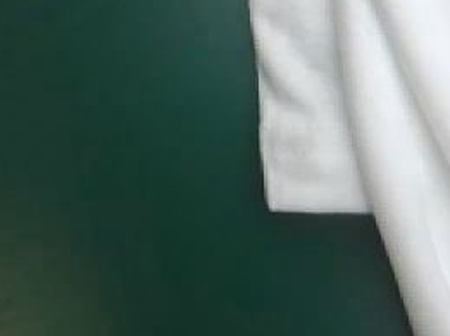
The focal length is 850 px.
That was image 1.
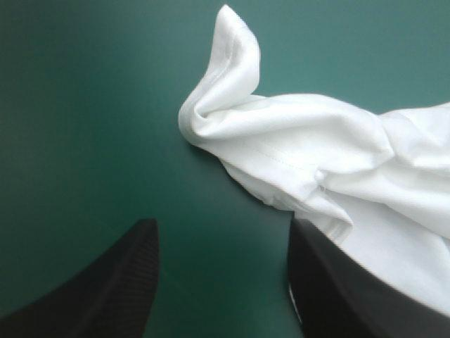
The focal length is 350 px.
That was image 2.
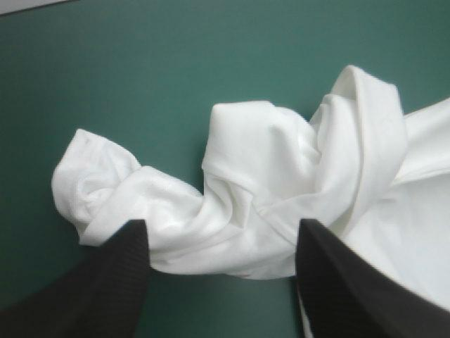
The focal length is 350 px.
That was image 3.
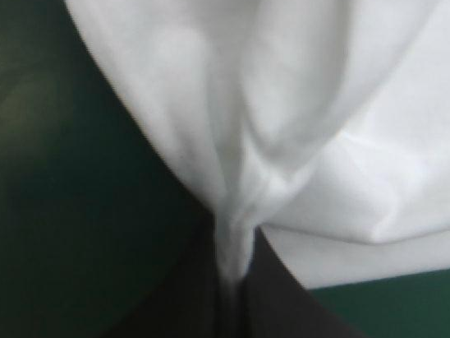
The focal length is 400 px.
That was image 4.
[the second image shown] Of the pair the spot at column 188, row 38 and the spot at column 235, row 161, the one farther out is the spot at column 188, row 38.
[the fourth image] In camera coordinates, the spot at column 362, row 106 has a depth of 11.9 centimeters.
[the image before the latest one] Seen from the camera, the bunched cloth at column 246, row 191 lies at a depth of 19.2 centimeters.
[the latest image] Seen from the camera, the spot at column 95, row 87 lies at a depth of 9.7 centimeters.
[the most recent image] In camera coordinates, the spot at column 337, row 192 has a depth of 11.8 centimeters.
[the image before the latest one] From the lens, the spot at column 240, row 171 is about 19.4 centimeters away.
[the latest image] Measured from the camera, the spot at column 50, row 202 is 10.6 centimeters away.
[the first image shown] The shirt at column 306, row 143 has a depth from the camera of 24.1 centimeters.
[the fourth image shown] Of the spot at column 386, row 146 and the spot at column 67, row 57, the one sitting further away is the spot at column 386, row 146.
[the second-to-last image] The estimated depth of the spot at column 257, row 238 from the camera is 18.8 centimeters.
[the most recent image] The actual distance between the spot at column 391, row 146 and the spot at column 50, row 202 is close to 9.7 centimeters.
